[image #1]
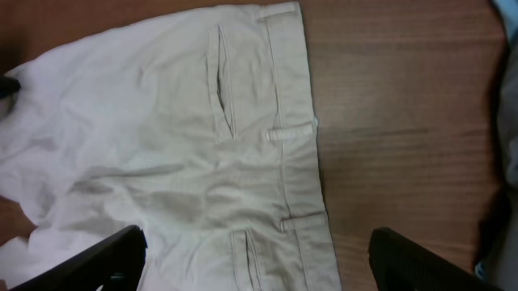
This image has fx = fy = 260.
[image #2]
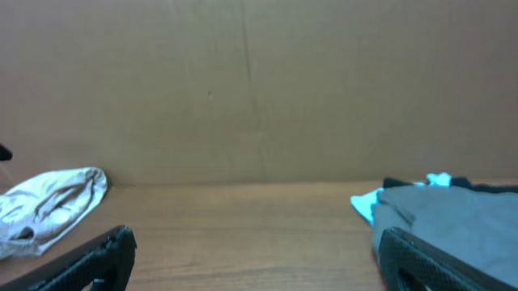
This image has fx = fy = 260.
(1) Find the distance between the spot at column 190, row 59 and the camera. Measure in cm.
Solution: 58.2 centimeters
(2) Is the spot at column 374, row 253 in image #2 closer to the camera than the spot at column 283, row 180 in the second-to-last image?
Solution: no
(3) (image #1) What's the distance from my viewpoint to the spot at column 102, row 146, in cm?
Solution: 38.0 centimeters
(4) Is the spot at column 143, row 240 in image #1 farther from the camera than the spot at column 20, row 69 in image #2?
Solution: no
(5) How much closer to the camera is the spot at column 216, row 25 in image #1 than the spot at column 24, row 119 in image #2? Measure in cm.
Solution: 37.3 centimeters
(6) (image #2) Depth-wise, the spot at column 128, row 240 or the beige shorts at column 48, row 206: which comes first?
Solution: the spot at column 128, row 240
